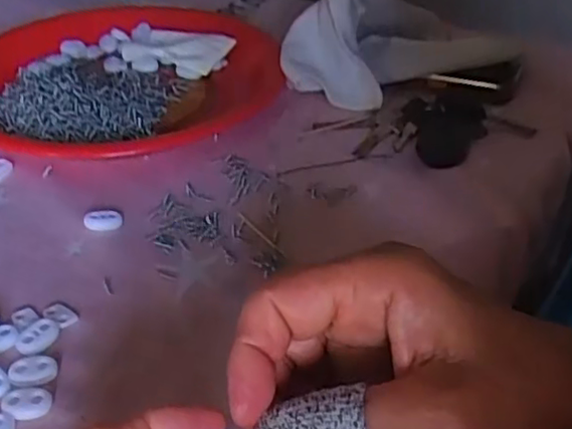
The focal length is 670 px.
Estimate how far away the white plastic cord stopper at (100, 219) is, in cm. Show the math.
Opposite edges: (83, 221), (123, 220)
Physical size ≈ 2.4 cm
Size in the image = √((123 − 83)² + (221 − 220)²) = 40 px
Distance from the camera = focal length × physical size ÷ size in the image = 670 × 2.4 ÷ 40 = 40.2 cm
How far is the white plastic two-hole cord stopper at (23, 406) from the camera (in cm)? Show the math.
Opposite edges: (0, 405), (52, 402)
Physical size ≈ 2.3 cm
Size in the image = √((52 − 0)² + (405 − 402)²) = 52 px
Distance from the camera = focal length × physical size ÷ size in the image = 670 × 2.3 ÷ 52 = 29.6 cm
